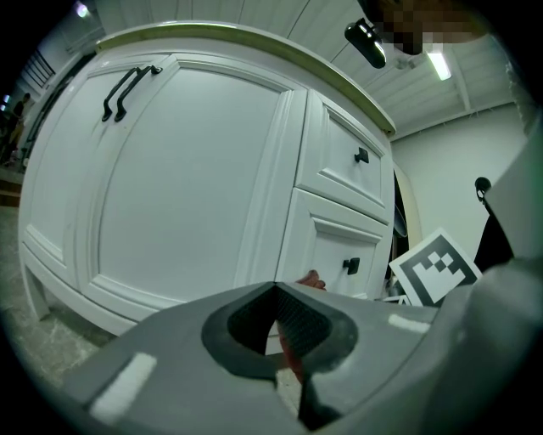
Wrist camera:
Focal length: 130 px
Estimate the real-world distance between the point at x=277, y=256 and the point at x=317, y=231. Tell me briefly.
The distance is about 2.9 inches.
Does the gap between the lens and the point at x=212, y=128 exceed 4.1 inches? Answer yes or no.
Yes
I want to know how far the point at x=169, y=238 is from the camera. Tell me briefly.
Depth: 4.7 inches.
